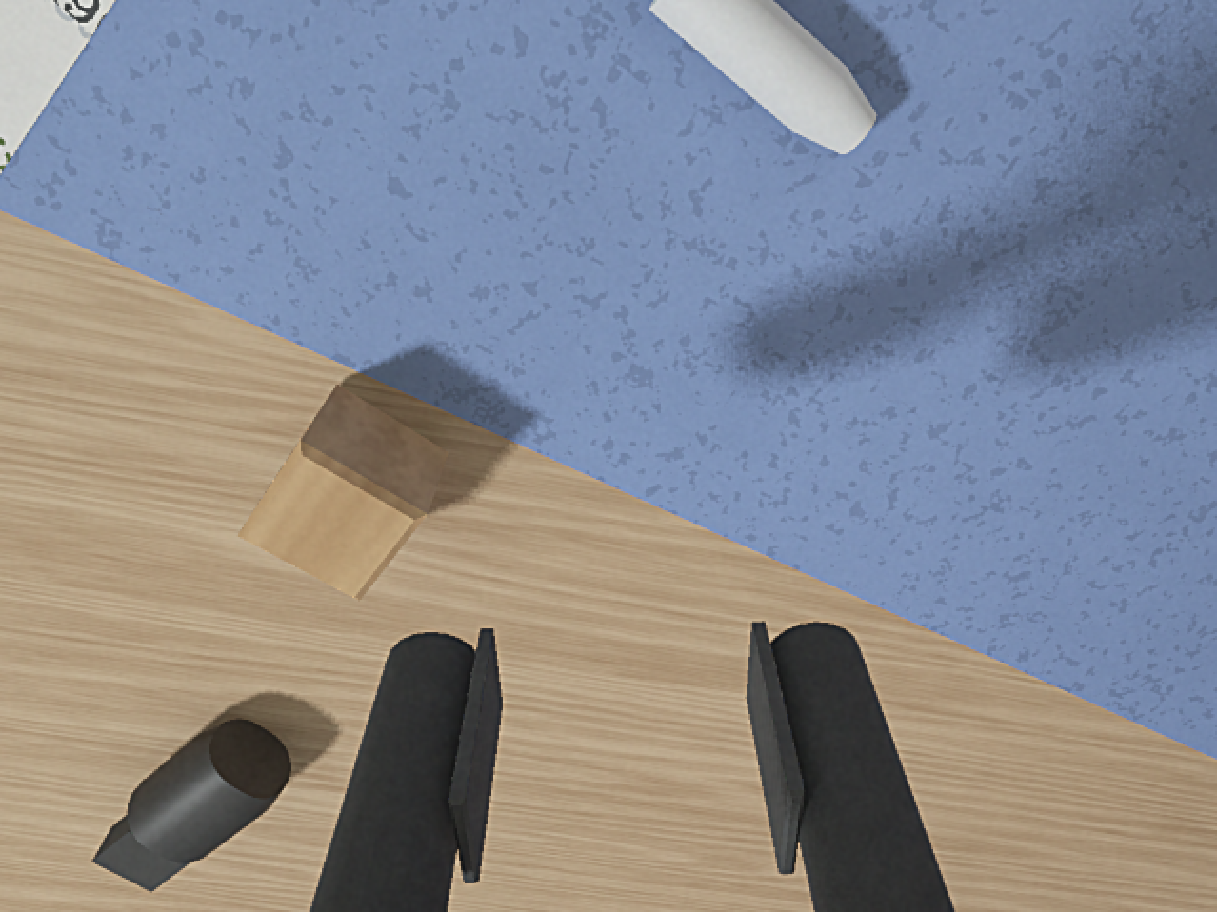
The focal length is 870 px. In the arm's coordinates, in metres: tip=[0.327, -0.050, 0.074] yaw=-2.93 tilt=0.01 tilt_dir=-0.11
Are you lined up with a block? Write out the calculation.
Block: pixel (347, 495)
Spot straight below the gripper: (622, 446)
Error right in the image ≈ -0.039 m
Error up in the image ≈ 0.004 m
Image right, in the arm's axes = (cos(yaw), sin(yaw)) = (cos(-2.93), sin(-2.93)) = (-0.978, -0.210)
Image up, in the arm's axes = (-sin(yaw), cos(yaw)) = (0.210, -0.978)
Move = error right × image right + error up × image up = -0.039 × (-0.978, -0.210) + 0.004 × (0.210, -0.978) = (0.039, 0.004) m
New position = tip + move = (0.327, -0.050) + (0.039, 0.004) = (0.366, -0.046) m
Distance to move = √(0.039² + 0.004²) = 0.039 m
Lined up (within 0.02 m)? 0.039 ≥ 0.02, so no
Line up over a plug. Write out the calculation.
Plug: pixel (776, 65)
Spot straight below the gripper: (622, 446)
Error right in the image ≈ 0.019 m
Error up in the image ≈ 0.057 m
Image right, in the arm's axes = (cos(yaw), sin(yaw)) = (cos(-2.93), sin(-2.93)) = (-0.978, -0.210)
Image up, in the arm's axes = (-sin(yaw), cos(yaw)) = (0.210, -0.978)
Move = error right × image right + error up × image up = 0.019 × (-0.978, -0.210) + 0.057 × (0.210, -0.978) = (-0.007, -0.060) m
New position = tip + move = (0.327, -0.050) + (-0.007, -0.060) = (0.320, -0.110) m
Distance to move = √((-0.007)² + (-0.060)²) = 0.060 m
Already lined up (within 0.02 m)? 0.060 ≥ 0.02, so no
